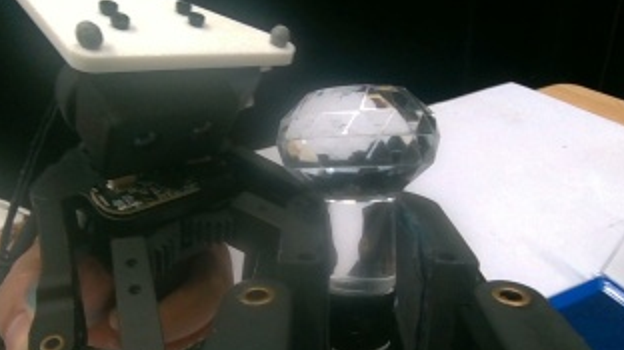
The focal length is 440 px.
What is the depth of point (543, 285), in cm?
28.5
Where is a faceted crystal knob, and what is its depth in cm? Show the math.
Pixel: (359, 135)
Opposite edges: (354, 84), (359, 196)
Apparent span = √((359 - 354)² + (196 - 84)²) = 112 px
Real span ≈ 2.4 cm
Depth = focal length · real span / apparent span = 440 · 2.4 / 112 = 9.4 cm
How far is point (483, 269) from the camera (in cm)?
30.2
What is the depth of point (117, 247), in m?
0.125
